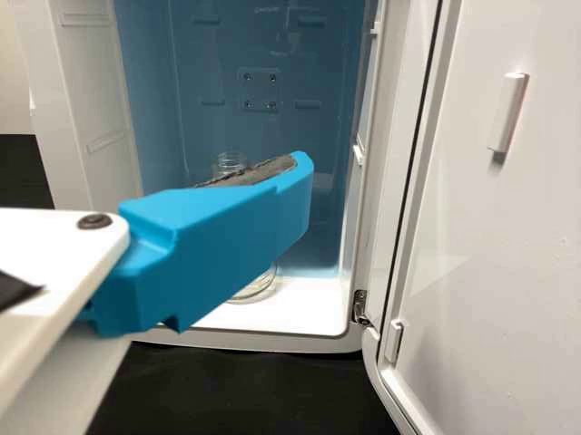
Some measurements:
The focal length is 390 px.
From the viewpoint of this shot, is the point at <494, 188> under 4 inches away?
No
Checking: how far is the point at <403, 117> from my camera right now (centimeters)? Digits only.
24.6
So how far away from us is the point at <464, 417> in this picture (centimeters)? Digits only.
23.0
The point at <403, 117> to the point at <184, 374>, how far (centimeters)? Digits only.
27.5
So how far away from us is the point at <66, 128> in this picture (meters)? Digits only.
0.299
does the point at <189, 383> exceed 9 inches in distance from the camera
Yes
